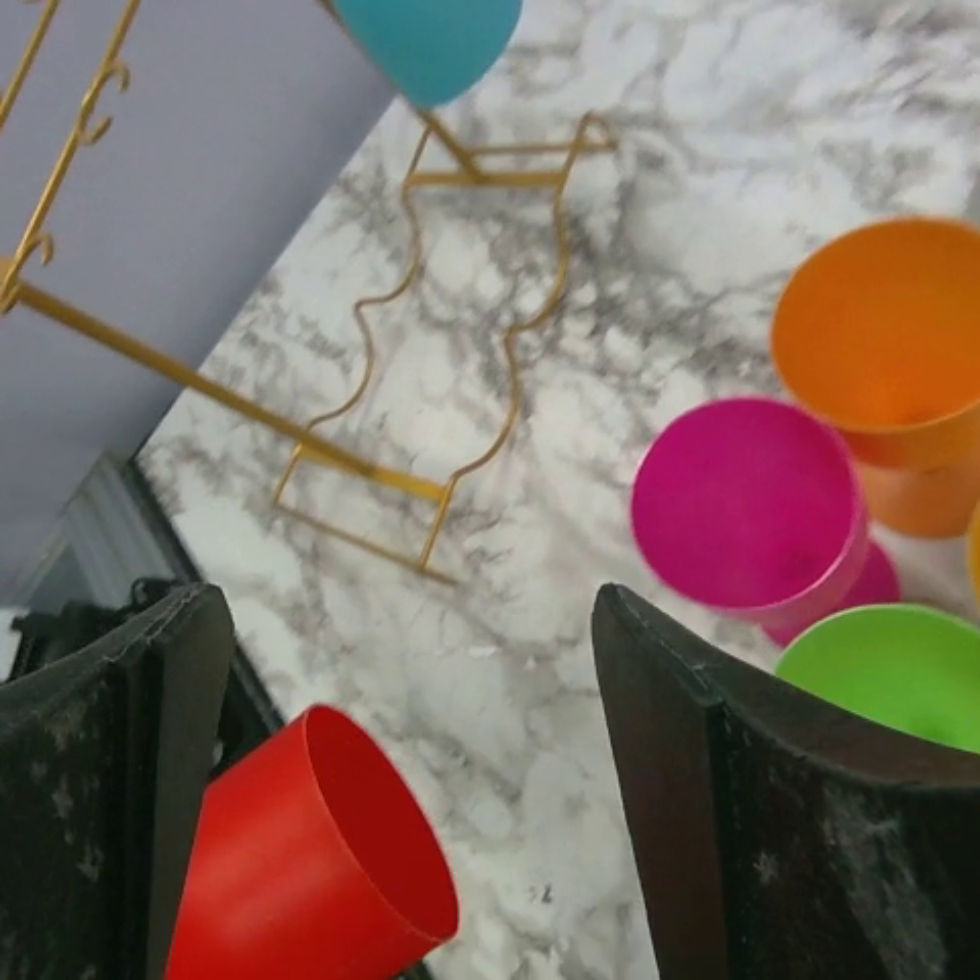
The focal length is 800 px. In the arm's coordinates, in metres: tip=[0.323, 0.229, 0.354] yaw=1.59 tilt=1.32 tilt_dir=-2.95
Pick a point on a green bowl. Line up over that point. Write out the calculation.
Green bowl: at (911, 668)
Going straight down, the gripper lands at: (794, 741)
Offset right in the picture ~ 0.067 m
Offset up in the picture ~ 0.008 m
Picture right, in the arm's axes = (cos(yaw), sin(yaw)) = (cos(1.59), sin(1.59)) = (-0.019, 1.000)
Picture up, in the arm's axes = (-sin(yaw), cos(yaw)) = (-1.000, -0.019)
Move = offset right * picture right + offset up * picture up = 0.067 * (-0.019, 1.000) + 0.008 * (-1.000, -0.019) = (-0.009, 0.067) m
Target = tip + move = (0.323, 0.229) + (-0.009, 0.067) = (0.314, 0.296) m
Length of the move = sqrt((-0.009)**2 + 0.067**2) = 0.068 m
Already lined up (within 0.02 m)? 0.068 >= 0.02, so no
